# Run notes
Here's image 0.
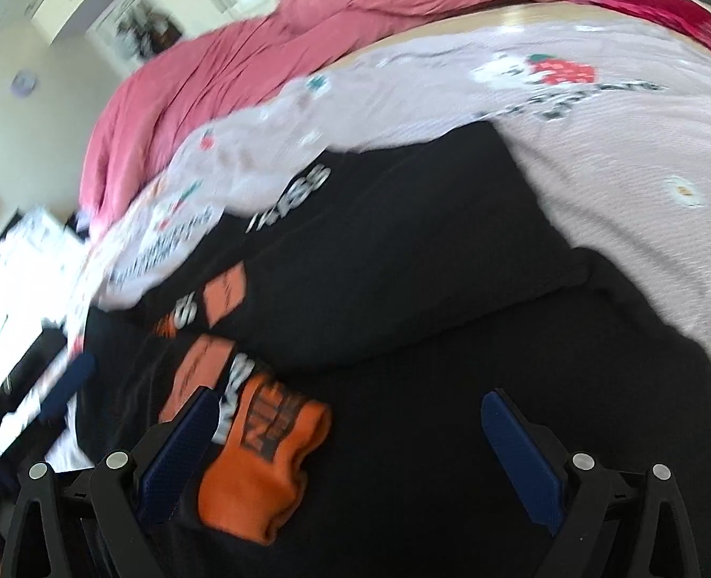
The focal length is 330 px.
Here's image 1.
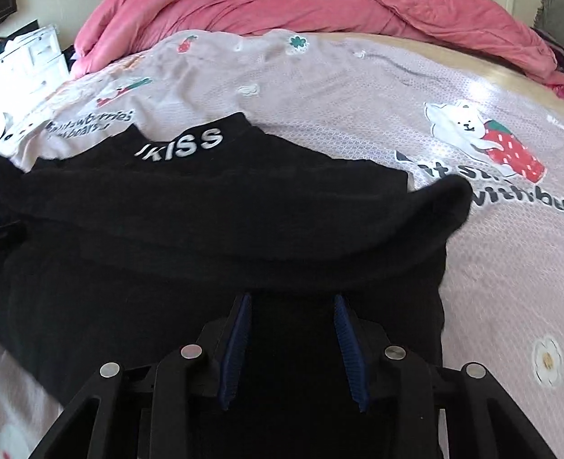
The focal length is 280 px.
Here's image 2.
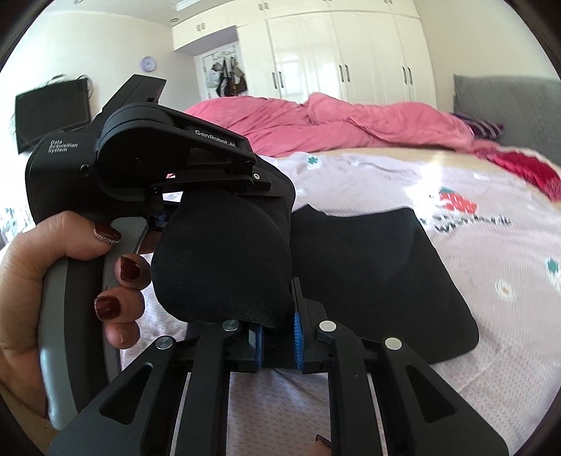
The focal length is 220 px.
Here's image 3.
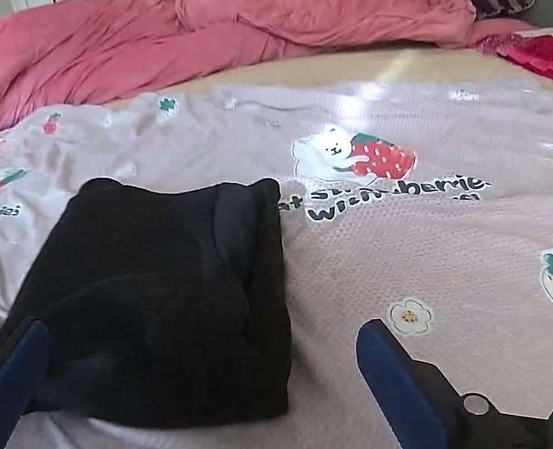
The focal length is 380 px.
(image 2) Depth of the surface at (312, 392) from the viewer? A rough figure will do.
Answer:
4 inches
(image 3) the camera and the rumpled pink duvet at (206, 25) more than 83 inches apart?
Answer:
no
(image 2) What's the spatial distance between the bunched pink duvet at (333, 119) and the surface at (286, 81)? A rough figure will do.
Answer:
67 inches
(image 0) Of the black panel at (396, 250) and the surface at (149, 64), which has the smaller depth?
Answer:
the black panel at (396, 250)
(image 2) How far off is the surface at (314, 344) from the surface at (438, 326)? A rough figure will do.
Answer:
5 inches
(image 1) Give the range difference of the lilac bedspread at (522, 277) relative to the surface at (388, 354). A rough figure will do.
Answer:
2 inches
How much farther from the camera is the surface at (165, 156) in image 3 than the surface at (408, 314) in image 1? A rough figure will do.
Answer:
16 inches
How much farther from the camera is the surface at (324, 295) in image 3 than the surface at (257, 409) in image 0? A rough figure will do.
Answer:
5 inches
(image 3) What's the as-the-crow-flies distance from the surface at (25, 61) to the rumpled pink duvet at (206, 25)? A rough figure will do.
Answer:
22 inches
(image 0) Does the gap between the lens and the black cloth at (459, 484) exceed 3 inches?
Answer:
yes
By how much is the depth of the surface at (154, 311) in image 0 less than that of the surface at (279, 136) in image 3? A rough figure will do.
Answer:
9 inches
